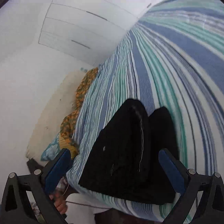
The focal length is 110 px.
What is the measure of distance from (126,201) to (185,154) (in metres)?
0.178

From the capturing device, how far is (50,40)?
179.5 centimetres

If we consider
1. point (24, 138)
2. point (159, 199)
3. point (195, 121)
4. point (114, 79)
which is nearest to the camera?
point (159, 199)

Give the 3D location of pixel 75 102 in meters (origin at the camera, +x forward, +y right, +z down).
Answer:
(1.365, -0.487, -0.131)

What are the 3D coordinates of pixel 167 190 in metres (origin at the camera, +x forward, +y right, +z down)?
(0.128, 0.096, 0.135)

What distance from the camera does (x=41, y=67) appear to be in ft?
5.238

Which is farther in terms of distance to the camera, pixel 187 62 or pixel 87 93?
pixel 87 93

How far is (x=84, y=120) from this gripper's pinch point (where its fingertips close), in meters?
0.825

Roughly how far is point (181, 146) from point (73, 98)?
1.404 meters

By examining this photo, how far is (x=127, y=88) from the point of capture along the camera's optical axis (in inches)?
19.62

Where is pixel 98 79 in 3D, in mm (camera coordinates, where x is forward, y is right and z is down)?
(1289, -172, -405)

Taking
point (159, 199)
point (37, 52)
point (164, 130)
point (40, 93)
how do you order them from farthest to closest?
point (37, 52) → point (40, 93) → point (164, 130) → point (159, 199)

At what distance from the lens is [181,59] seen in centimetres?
24.4

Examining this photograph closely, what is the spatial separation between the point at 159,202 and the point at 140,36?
99.5 cm

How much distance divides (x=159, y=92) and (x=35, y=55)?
8.381 feet

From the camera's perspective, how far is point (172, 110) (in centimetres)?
22.1

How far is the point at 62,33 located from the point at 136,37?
1.935 m

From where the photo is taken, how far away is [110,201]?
235 millimetres

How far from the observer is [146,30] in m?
0.651

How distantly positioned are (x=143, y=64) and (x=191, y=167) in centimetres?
45.9

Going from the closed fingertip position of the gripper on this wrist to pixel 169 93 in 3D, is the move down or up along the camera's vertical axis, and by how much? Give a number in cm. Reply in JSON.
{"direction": "up", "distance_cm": 9.7}

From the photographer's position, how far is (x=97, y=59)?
223.1 cm

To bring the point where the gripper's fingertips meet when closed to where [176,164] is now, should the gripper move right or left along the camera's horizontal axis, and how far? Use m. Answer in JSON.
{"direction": "right", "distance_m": 0.052}

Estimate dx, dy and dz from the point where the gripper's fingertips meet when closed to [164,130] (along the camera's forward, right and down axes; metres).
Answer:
(0.085, 0.112, -0.004)

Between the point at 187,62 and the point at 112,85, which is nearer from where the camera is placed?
the point at 187,62

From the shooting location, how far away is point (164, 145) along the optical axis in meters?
0.193
